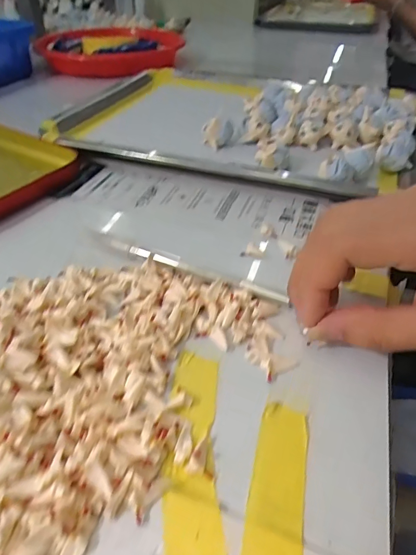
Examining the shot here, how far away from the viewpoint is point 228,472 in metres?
0.158

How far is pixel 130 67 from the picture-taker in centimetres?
55.7

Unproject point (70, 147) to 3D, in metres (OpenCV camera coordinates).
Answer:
(-0.117, -0.111, 0.355)

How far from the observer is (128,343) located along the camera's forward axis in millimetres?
196

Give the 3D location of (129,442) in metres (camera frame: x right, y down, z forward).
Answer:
(-0.030, 0.063, 0.160)

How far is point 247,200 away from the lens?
1.048ft

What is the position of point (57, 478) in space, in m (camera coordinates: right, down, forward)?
(-0.052, 0.069, 0.143)

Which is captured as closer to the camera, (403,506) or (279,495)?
(279,495)

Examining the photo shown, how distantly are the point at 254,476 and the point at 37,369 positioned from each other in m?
0.103

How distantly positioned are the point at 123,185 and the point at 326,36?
0.769 metres

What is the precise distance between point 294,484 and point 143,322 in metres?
0.098

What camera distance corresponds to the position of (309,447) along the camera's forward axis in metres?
0.168

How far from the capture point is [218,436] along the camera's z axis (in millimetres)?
171

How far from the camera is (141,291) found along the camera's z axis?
0.758ft

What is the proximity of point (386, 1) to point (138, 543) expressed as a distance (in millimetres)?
1395

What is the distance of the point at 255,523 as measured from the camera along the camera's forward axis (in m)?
0.142

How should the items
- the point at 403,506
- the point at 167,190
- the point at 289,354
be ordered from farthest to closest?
1. the point at 403,506
2. the point at 167,190
3. the point at 289,354

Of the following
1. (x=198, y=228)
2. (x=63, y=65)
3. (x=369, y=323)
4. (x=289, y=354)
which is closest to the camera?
(x=369, y=323)

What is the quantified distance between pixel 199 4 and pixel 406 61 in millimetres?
570

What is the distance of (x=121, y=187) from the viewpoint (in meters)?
0.336

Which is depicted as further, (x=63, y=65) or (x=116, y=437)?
(x=63, y=65)

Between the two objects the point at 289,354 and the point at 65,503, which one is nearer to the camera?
the point at 65,503
